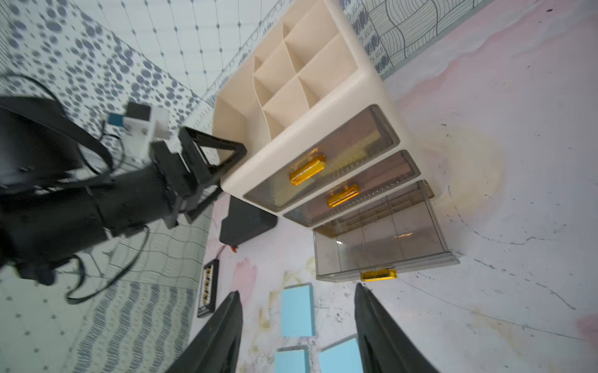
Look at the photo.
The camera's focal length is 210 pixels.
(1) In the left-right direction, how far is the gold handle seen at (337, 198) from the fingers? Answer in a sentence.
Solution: With respect to the gripper tips, the lateral displacement of the gold handle seen at (337, 198) is 55 mm to the right.
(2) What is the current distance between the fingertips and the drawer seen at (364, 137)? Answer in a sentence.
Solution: The drawer seen at (364, 137) is located 165 mm from the end effector's fingertips.
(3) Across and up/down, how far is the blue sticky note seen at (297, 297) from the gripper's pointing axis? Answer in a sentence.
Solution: Aligning the claw with the blue sticky note seen at (297, 297) in the gripper's frame takes 2 mm to the right and 288 mm down.
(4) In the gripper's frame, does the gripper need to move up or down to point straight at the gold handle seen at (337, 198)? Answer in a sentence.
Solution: In the tool frame, pointing straight at the gold handle seen at (337, 198) requires the gripper to move down.
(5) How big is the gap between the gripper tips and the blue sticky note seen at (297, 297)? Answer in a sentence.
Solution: The blue sticky note seen at (297, 297) lies roughly 359 mm from the fingertips.
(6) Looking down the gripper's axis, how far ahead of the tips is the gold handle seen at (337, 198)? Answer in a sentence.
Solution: The axial distance from the jaws to the gold handle seen at (337, 198) is 185 mm.
